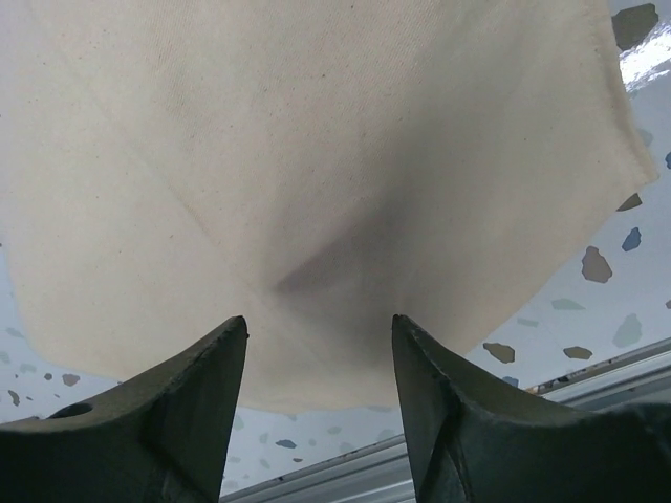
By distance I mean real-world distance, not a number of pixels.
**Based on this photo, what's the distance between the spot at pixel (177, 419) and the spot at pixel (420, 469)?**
Approx. 6.3 cm

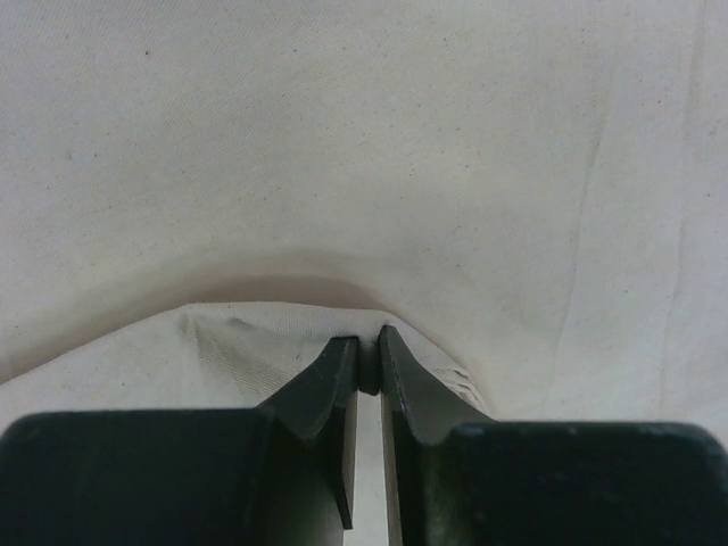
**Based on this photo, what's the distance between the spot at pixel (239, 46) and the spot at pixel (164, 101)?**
Approx. 2.6 cm

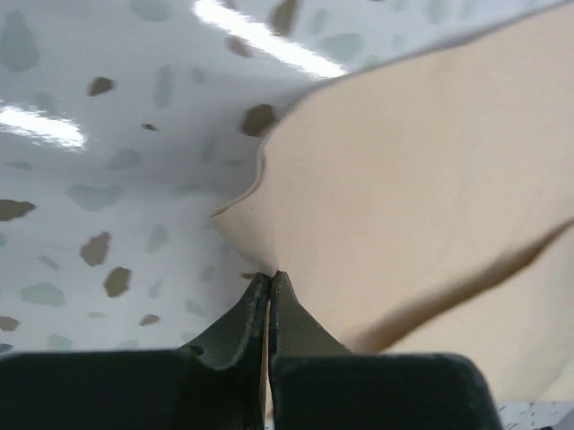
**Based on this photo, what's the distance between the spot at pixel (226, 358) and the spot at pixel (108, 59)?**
Approx. 12.3 cm

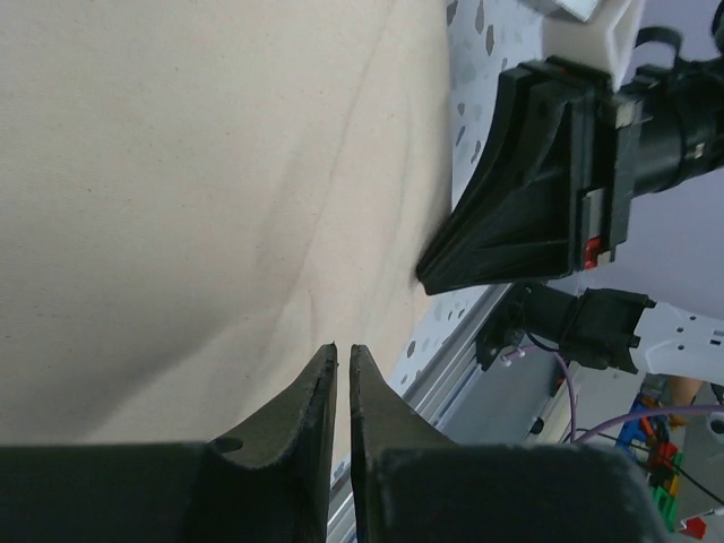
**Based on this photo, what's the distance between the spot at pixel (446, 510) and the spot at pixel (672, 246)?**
Approx. 82.8 cm

